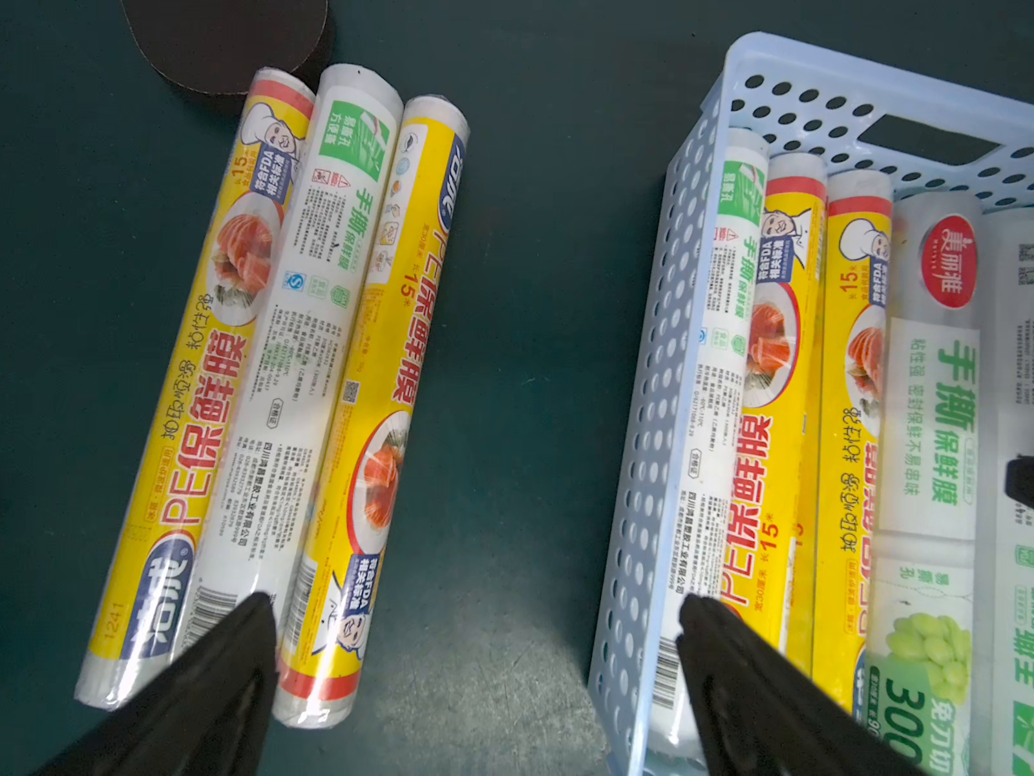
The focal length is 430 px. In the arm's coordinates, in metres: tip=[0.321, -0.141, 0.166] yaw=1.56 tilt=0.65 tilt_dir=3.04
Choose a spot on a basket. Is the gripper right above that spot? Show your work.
Basket: pixel (807, 95)
Where the gripper would land: (467, 523)
Offset right in the picture ≈ 0.168 m
Offset up in the picture ≈ 0.201 m
Picture right, in the arm's axes = (cos(yaw), sin(yaw)) = (cos(1.56), sin(1.56)) = (0.011, 1.000)
Picture up, in the arm's axes = (-sin(yaw), cos(yaw)) = (-1.000, 0.011)
Move = offset right × picture right + offset up × picture up = 0.168 × (0.011, 1.000) + 0.201 × (-1.000, 0.011) = (-0.199, 0.170) m
Target = tip + move = (0.321, -0.141) + (-0.199, 0.170) = (0.122, 0.029) m
Length of the move = √((-0.199)² + 0.170²) = 0.262 m
Lined up (within 0.02 m)? 0.262 ≥ 0.02, so no
